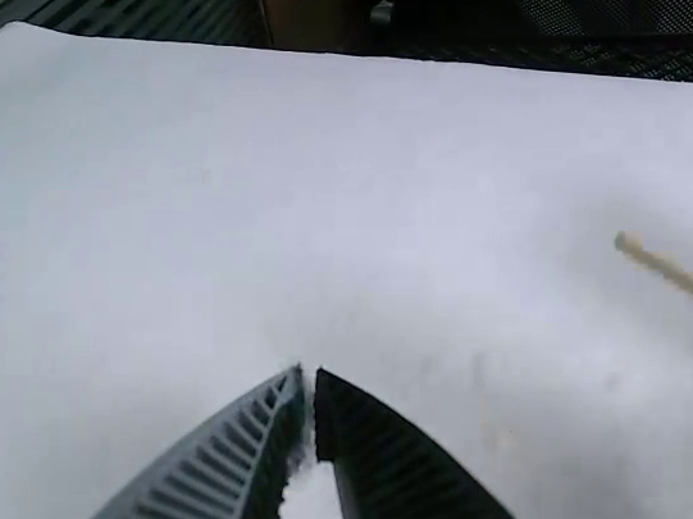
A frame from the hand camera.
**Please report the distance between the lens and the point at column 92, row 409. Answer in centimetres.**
That's 25 cm.

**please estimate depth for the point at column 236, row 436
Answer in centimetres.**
Roughly 11 cm.

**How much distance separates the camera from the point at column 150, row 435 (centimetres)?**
24 cm, roughly.

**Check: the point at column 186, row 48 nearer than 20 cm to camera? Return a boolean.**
false

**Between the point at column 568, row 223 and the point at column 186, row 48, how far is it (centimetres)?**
Looks like 34 cm.

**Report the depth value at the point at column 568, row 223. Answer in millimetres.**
It's roughly 310 mm from the lens.

